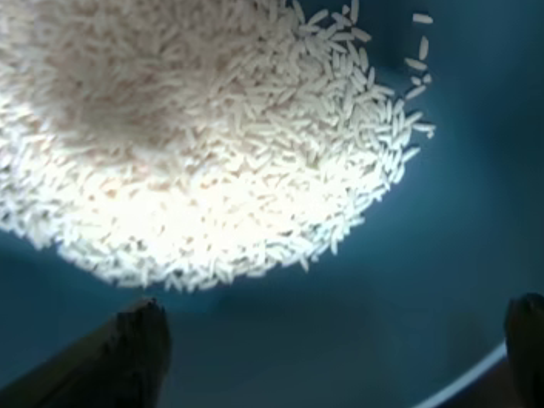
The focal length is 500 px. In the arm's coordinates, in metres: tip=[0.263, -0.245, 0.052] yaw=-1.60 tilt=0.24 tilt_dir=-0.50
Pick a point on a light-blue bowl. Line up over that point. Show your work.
Light-blue bowl: pixel (349, 344)
Spot straight below the gripper: (310, 216)
Gap right in the picture ≈ 0.009 m
Gap up in the picture ≈ -0.028 m
Picture right, in the arm's axes = (cos(yaw), sin(yaw)) = (cos(-1.60), sin(-1.60)) = (-0.029, -1.000)
Picture up, in the arm's axes = (-sin(yaw), cos(yaw)) = (1.000, -0.029)
Move = gap right · picture right + gap up · picture up = 0.009 · (-0.029, -1.000) + (-0.028) · (1.000, -0.029) = (-0.028, -0.008) m
New position = tip + move = (0.263, -0.245) + (-0.028, -0.008) = (0.235, -0.253) m
Distance to move = √((-0.028)² + (-0.008)²) = 0.029 m
Lined up already (within 0.02 m)? 0.029 ≥ 0.02, so no
